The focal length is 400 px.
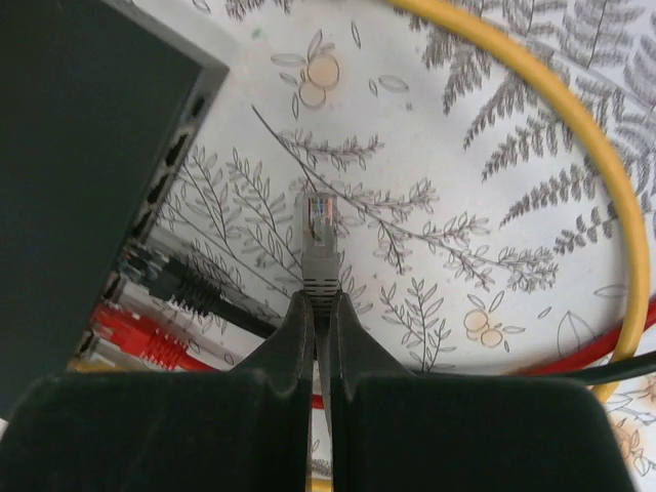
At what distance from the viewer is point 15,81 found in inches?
4.27

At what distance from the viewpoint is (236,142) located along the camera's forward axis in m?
0.134

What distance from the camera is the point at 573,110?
4.72 inches

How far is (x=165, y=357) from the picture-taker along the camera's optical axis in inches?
6.00

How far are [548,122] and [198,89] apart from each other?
0.106 m

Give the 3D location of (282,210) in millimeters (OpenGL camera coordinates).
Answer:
(-16, 14, -142)

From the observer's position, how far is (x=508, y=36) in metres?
0.117

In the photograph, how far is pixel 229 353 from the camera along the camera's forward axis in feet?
0.550

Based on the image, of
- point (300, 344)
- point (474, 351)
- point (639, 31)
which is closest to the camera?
point (300, 344)

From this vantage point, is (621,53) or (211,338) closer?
(621,53)

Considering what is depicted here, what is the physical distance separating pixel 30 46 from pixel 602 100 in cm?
16.3

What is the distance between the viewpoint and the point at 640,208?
5.27 inches

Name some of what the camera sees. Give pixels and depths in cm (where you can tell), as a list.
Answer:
- grey plug [319, 239]: 13.6 cm
- black plug [169, 286]: 14.1 cm
- loose yellow cable [600, 151]
- red plug [138, 339]: 14.9 cm

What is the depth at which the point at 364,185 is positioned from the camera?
0.137m

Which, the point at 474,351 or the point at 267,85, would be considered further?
the point at 474,351

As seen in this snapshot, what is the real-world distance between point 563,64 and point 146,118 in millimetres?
122

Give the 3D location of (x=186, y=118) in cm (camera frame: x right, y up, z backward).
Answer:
(-4.1, 3.8, -11.4)

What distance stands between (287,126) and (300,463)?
10.0cm
